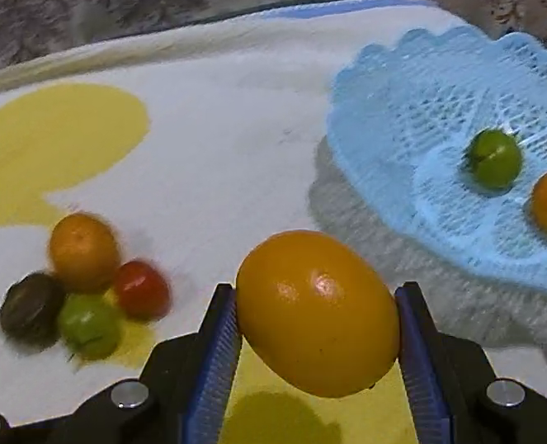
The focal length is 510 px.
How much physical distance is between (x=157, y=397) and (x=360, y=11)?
0.431 meters

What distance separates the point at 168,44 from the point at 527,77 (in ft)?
0.923

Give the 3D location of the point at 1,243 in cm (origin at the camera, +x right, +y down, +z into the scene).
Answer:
(-16.1, 1.6, 27.0)

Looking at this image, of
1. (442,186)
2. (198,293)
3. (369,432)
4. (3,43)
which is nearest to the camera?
(369,432)

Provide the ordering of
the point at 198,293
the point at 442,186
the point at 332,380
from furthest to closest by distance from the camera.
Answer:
the point at 442,186
the point at 198,293
the point at 332,380

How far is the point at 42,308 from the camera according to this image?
22.1cm

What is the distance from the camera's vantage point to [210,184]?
301 millimetres

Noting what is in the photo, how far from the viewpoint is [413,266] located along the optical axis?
0.252m

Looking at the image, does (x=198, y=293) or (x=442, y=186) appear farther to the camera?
(x=442, y=186)

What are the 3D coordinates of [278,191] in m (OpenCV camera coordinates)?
(0.003, -0.017, 0.291)

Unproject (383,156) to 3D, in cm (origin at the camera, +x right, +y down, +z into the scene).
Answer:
(6.3, -3.7, 28.6)

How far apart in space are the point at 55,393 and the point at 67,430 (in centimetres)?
16.6

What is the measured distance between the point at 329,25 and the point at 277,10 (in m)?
0.096

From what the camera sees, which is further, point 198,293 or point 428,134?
point 428,134

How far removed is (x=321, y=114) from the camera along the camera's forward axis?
0.330m

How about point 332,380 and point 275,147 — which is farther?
point 275,147

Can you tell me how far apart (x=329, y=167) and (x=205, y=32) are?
180 mm

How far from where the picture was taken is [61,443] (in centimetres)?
7.4

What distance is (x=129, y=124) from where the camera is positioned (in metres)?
0.347

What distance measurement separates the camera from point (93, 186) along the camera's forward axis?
0.990 feet

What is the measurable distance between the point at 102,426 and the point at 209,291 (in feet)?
0.585

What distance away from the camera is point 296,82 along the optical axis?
35.7cm

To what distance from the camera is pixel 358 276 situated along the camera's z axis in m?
0.114
